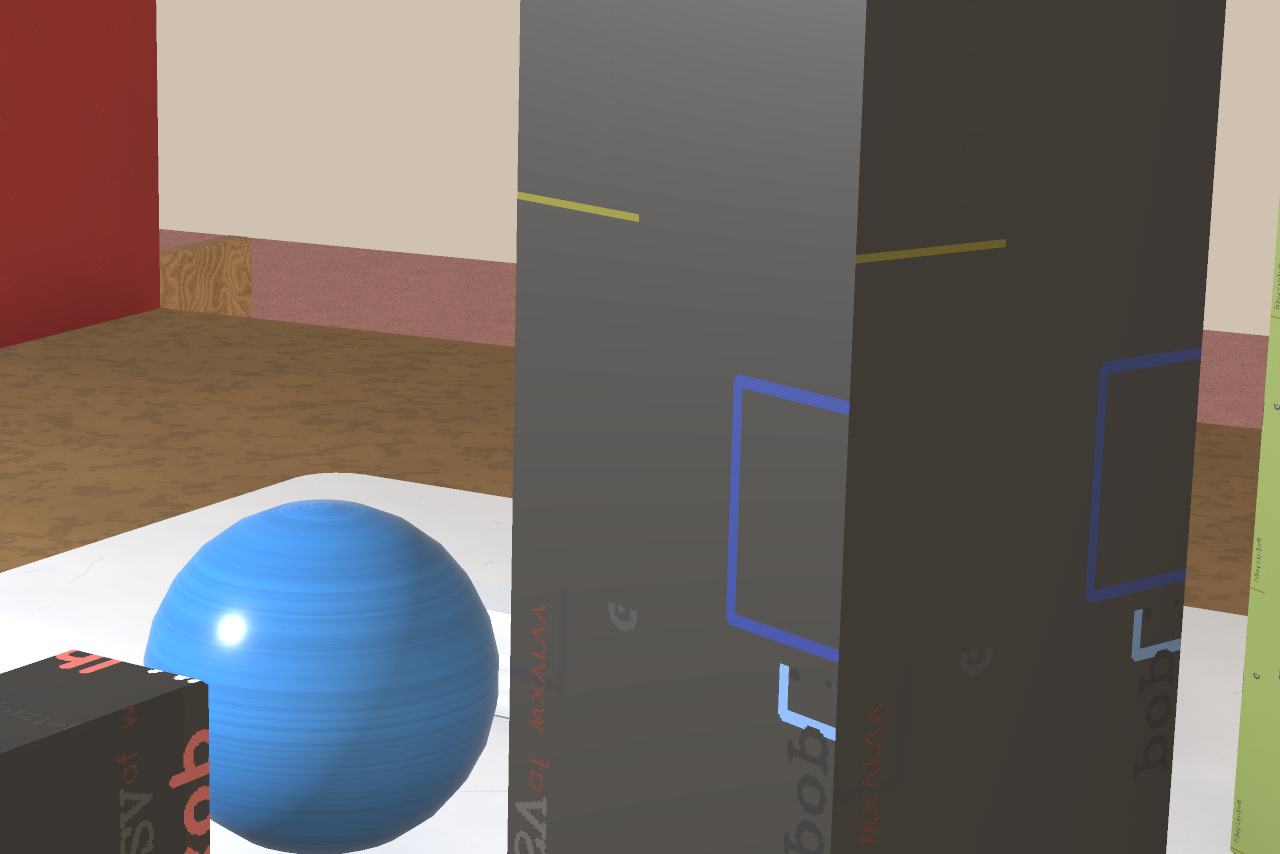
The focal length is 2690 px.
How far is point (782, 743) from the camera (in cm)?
34.6
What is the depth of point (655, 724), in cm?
36.5
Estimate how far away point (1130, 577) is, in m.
0.37
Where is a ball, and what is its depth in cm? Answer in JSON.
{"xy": [331, 673], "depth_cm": 50.2}
